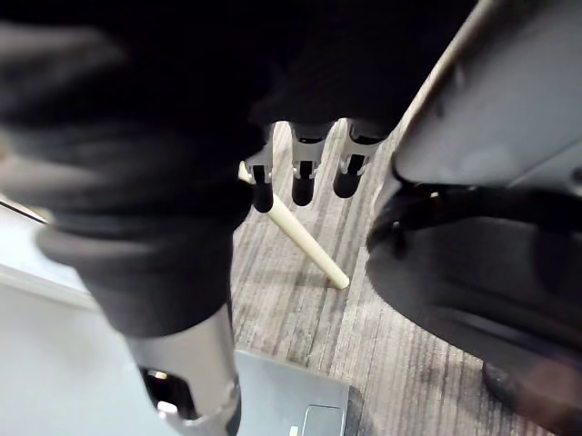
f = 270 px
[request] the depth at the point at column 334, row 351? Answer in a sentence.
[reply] It's about 40.9 centimetres away.
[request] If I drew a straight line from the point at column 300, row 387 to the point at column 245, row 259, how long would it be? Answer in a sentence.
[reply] They're about 36.7 centimetres apart.
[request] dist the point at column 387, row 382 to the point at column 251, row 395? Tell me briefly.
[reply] Best guess: 22.0 centimetres.
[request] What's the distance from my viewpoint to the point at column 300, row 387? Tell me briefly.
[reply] About 27.4 centimetres from the camera.
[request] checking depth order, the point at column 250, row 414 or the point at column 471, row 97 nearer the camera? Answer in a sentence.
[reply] The nearer one is the point at column 471, row 97.
